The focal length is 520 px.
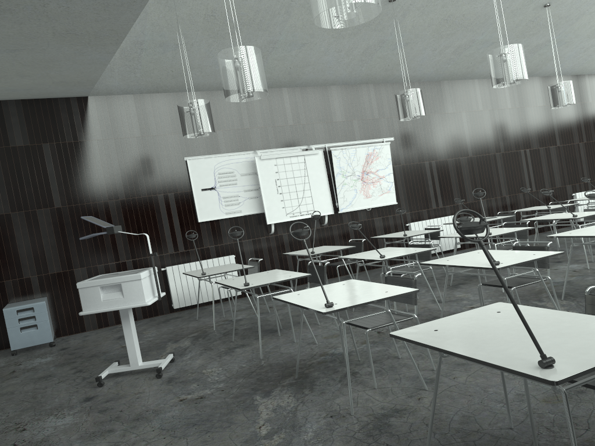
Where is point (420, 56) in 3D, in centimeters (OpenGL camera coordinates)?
(208, 283, -873)

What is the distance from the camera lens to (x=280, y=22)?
6.86 meters

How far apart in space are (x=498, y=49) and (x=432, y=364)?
346 cm

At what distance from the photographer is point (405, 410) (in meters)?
3.10

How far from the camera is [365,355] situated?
4.27m

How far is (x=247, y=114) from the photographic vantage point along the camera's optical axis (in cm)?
823

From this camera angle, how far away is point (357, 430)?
2934 millimetres

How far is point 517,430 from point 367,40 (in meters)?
6.45

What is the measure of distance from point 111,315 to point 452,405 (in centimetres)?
551

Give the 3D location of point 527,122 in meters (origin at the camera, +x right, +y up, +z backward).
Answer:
(4.77, 2.08, -10.70)

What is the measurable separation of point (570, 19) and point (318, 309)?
838 cm

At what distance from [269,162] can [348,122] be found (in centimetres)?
179

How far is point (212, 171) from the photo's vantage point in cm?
789

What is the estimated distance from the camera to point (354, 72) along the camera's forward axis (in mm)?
8675

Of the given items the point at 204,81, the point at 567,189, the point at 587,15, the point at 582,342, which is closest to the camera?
the point at 582,342

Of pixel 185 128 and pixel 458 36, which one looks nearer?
pixel 185 128

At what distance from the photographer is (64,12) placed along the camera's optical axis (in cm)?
285

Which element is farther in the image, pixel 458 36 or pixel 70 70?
pixel 458 36

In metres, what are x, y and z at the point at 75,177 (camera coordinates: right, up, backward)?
(-3.07, 0.63, -7.14)

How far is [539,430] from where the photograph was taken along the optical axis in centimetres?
262

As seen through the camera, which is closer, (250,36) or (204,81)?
(250,36)

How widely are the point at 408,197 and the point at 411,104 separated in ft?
9.30

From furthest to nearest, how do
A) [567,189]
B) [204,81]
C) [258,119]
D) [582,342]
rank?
[567,189] → [258,119] → [204,81] → [582,342]
